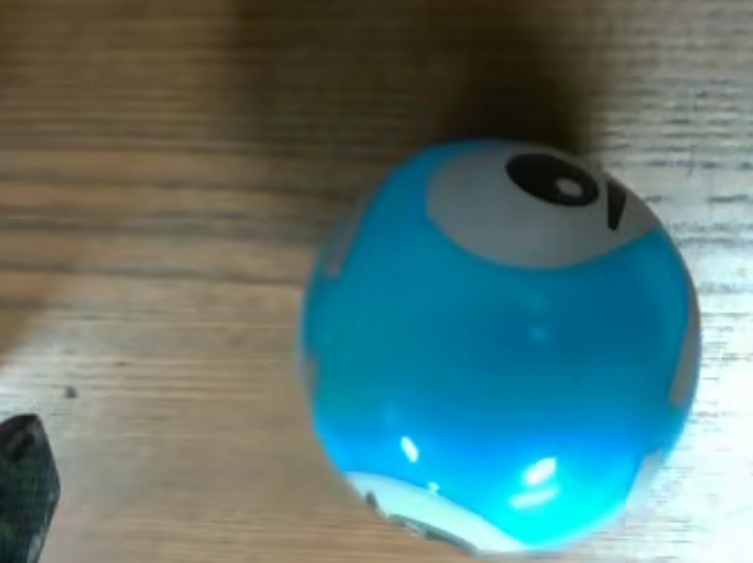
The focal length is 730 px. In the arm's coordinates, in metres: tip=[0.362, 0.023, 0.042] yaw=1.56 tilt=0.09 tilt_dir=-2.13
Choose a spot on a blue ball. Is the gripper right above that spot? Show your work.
Blue ball: pixel (503, 311)
Where the gripper would land: (403, 455)
Error right in the picture ~ 0.012 m
Error up in the picture ~ 0.021 m
Picture right, in the arm's axes = (cos(yaw), sin(yaw)) = (cos(1.56), sin(1.56)) = (0.011, 1.000)
Picture up, in the arm's axes = (-sin(yaw), cos(yaw)) = (-1.000, 0.011)
Move = error right * picture right + error up * picture up = 0.012 * (0.011, 1.000) + 0.021 * (-1.000, 0.011) = (-0.021, 0.012) m
Target = tip + move = (0.362, 0.023) + (-0.021, 0.012) = (0.341, 0.035) m
Distance to move = sqrt((-0.021)**2 + 0.012**2) = 0.024 m
Lined up (within 0.02 m)? 0.024 >= 0.02, so no
